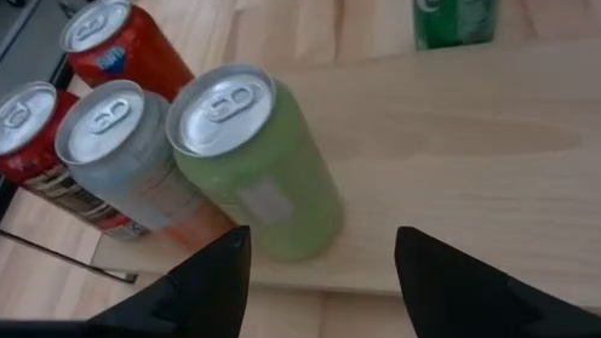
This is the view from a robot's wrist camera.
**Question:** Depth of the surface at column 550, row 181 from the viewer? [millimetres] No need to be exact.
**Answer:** 238 millimetres

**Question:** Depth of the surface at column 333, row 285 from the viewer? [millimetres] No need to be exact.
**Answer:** 240 millimetres

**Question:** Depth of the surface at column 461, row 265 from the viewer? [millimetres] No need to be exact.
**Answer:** 80 millimetres

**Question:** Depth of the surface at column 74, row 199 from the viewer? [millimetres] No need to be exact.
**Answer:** 237 millimetres

